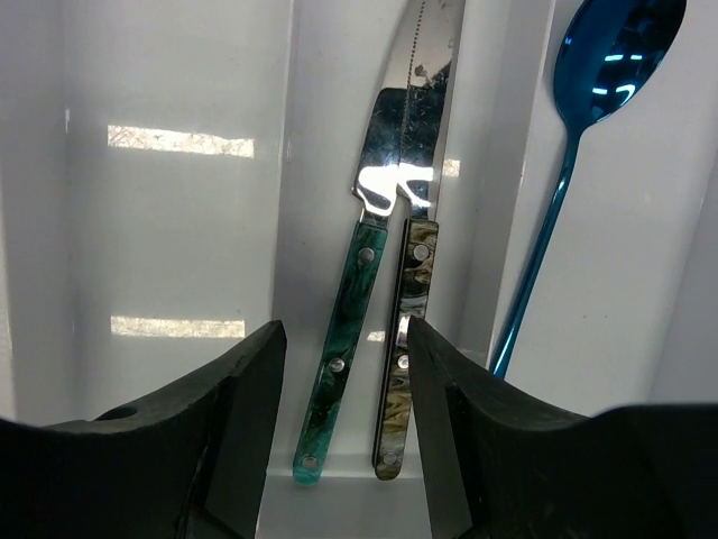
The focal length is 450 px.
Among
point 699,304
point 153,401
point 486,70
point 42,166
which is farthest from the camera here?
point 699,304

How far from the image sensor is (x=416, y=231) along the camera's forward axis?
0.569 feet

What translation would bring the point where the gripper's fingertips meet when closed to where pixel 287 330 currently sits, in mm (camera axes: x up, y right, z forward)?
(-4, -25, 33)

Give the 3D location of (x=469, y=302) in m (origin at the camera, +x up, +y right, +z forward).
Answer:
(-0.013, 0.046, 0.187)

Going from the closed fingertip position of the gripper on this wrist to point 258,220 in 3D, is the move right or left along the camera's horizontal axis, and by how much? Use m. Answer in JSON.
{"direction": "left", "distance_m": 0.034}

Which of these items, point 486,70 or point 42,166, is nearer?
point 42,166

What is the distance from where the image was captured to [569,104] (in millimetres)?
165

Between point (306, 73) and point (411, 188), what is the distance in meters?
0.057

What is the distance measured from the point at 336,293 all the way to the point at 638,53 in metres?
0.136

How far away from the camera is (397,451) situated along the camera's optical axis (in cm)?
19.3

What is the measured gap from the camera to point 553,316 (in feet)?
0.642

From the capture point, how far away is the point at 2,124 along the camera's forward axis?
0.428ft

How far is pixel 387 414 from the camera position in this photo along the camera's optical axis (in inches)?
7.38

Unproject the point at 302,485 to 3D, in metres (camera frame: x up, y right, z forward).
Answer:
(-0.093, -0.026, 0.193)

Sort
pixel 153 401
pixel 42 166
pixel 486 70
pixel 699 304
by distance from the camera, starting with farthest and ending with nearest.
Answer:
pixel 699 304 > pixel 486 70 > pixel 42 166 > pixel 153 401

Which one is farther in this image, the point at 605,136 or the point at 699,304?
the point at 699,304

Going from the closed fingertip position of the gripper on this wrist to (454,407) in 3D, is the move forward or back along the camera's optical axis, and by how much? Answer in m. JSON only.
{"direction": "back", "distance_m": 0.070}

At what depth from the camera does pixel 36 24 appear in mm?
142

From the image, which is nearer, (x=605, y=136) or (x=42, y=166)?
(x=42, y=166)

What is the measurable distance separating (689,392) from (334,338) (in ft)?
0.557

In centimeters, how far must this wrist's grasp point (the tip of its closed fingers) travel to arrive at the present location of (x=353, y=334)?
2.9

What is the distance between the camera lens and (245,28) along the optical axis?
0.508 feet

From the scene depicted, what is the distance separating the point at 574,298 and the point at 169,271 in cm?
17.0

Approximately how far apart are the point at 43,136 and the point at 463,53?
15.2 cm

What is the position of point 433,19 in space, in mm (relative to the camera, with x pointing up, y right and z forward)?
(92, 26, 160)

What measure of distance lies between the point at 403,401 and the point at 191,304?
0.095 m

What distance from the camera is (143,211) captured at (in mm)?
164
